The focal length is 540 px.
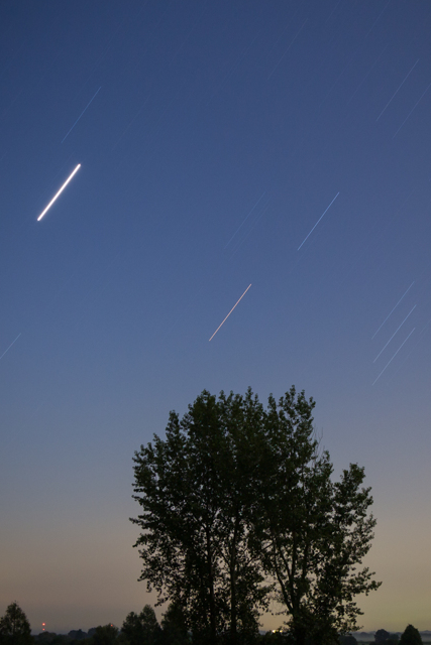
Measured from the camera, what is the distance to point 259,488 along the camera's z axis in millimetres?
26114

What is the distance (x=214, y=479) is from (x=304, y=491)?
4499 millimetres

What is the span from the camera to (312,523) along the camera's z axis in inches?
973

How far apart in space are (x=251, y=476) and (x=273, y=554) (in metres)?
3.68

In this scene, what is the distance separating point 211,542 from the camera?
26143 mm

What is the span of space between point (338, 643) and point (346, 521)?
16.7ft

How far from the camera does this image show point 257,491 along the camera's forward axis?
85.6 feet

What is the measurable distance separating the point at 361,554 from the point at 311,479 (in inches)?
159

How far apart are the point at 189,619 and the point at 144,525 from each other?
15.4ft

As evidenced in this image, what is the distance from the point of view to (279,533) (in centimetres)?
2522

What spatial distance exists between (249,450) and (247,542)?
14.0 feet

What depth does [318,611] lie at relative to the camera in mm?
23695

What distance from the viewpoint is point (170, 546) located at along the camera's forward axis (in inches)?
1038

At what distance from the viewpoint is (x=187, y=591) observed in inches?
1006

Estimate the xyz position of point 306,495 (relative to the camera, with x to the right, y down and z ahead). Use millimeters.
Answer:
(4389, 8774, 25547)

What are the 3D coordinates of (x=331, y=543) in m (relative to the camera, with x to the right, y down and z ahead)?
(5.42, 10.74, 24.65)

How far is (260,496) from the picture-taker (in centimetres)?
2605

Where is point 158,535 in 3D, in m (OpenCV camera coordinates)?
(-2.67, 10.90, 26.57)
